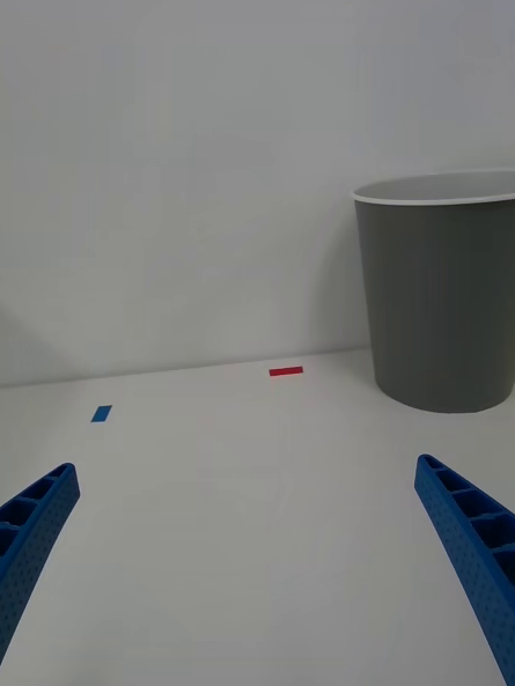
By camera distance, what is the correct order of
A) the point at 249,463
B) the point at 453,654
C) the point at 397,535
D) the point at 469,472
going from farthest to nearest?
the point at 249,463, the point at 469,472, the point at 397,535, the point at 453,654

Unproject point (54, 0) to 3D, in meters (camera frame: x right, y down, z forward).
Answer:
(-0.213, -0.360, 0.470)

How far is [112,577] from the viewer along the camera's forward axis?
354mm

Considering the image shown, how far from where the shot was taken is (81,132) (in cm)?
52.6

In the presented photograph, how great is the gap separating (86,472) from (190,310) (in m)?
0.252

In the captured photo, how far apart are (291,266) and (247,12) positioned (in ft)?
0.937

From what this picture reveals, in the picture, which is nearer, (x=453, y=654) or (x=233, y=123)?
(x=453, y=654)

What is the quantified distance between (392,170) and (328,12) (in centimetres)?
18.5

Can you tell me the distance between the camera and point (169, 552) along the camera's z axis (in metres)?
0.370

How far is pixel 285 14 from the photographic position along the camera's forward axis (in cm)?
48.3

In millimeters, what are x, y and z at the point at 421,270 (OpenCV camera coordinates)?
(154, -68, 428)

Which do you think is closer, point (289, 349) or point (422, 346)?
point (422, 346)

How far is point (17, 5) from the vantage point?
472 mm

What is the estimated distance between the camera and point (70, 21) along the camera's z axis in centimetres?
47.9

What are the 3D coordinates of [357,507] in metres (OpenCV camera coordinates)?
(0.085, 0.141, 0.390)

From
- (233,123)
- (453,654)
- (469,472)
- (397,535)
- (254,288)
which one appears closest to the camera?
(453,654)

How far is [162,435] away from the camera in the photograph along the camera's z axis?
20.41 inches

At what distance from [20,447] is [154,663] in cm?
32.9

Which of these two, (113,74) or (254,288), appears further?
(254,288)

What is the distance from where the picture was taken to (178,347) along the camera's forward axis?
2.129ft

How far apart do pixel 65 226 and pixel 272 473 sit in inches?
15.76

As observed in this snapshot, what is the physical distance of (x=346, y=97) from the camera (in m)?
0.520

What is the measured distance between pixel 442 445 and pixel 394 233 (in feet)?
0.697
